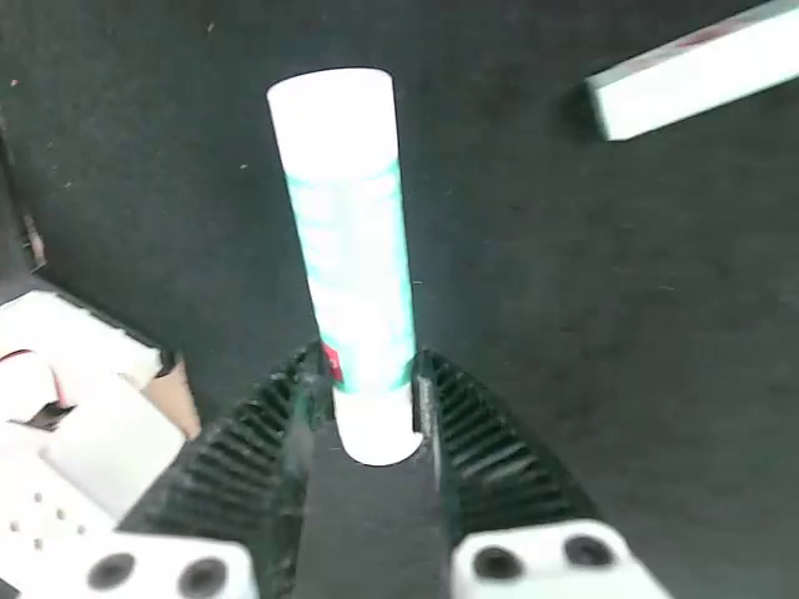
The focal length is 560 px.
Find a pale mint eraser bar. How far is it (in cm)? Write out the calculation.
Position in the image: (699, 68)
Edges: (685, 35), (713, 108)
Apparent size = sqrt((713 - 685)^2 + (108 - 35)^2) = 78 px
Actual size: about 2.2 cm
Distance = focal length * actual size / apparent size = 560 * 2.2 / 78 = 15.8 cm
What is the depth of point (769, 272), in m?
0.195
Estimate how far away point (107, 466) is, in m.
0.212
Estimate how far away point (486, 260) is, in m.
0.204
